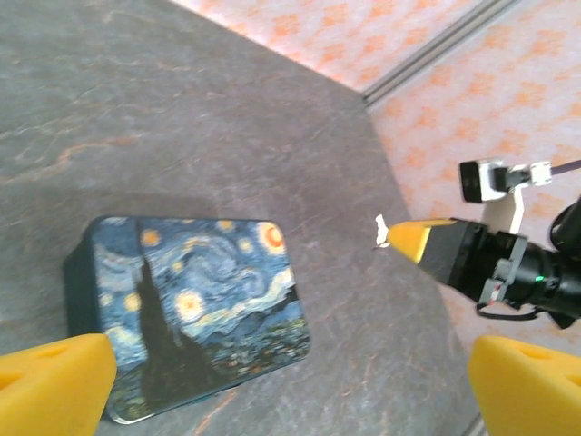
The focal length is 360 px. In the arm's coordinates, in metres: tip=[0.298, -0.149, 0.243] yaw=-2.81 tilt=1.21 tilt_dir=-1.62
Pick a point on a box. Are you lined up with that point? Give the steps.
Box: pixel (192, 301)
Where the gripper would land if lowered vertically: (47, 414)
Error right in the image ≈ 0.051 m
Error up in the image ≈ 0.070 m
Image right, in the arm's axes = (cos(yaw), sin(yaw)) = (cos(-2.81), sin(-2.81)) = (-0.946, -0.326)
Image up, in the arm's axes = (-sin(yaw), cos(yaw)) = (0.326, -0.946)
Move = error right × image right + error up × image up = 0.051 × (-0.946, -0.326) + 0.070 × (0.326, -0.946) = (-0.025, -0.083) m
New position = tip + move = (0.298, -0.149) + (-0.025, -0.083) = (0.273, -0.232) m
Length of the move = √((-0.025)² + (-0.083)²) = 0.087 m
Lined up (within 0.02 m)? 0.087 ≥ 0.02, so no
